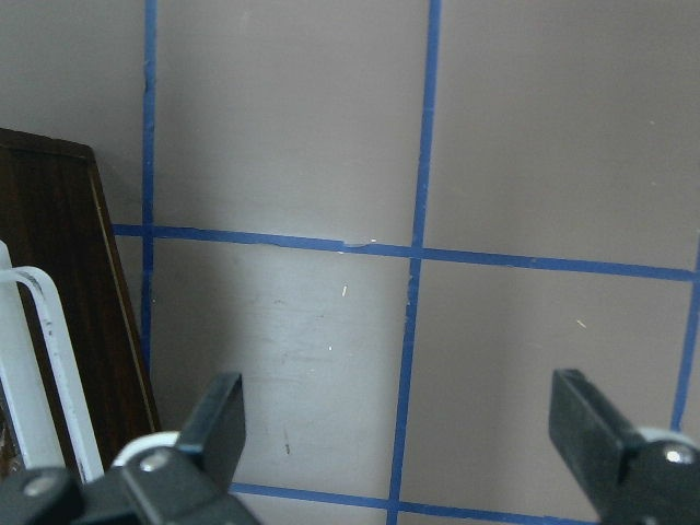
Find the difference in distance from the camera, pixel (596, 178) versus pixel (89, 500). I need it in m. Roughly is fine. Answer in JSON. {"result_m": 0.34}
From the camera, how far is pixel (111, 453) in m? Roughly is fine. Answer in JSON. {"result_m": 0.39}
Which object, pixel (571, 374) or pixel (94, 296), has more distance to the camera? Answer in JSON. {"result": "pixel (94, 296)"}
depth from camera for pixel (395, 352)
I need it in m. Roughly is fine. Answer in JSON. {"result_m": 0.46}
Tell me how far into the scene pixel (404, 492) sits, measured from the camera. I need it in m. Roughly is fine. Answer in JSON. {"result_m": 0.47}
